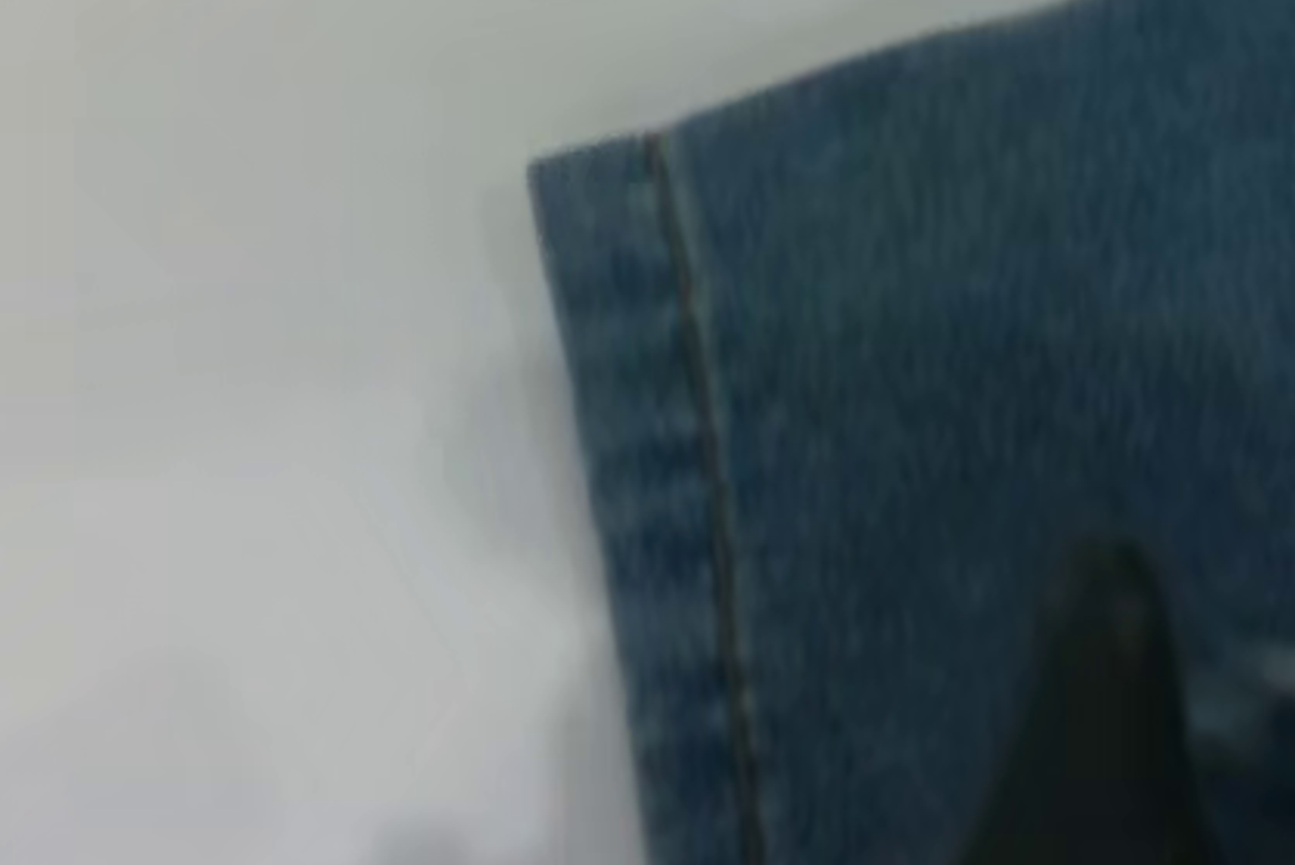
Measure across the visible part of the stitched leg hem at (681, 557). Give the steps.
Physical size: about 1.5 cm
Edges: (606, 570), (725, 551)
Size in the image = sqrt((725 - 606)^2 + (570 - 551)^2) = 121 px
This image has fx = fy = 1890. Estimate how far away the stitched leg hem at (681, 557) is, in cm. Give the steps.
Depth = focal length * physical size / size in the image = 1890 * 1.5 / 121 = 23.4 cm
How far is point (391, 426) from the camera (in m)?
0.234
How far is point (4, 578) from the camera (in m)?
0.227
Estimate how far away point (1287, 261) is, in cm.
23.1
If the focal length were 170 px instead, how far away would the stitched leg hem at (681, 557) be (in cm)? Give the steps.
Depth = focal length * physical size / size in the image = 170 * 1.5 / 121 = 2.1 cm
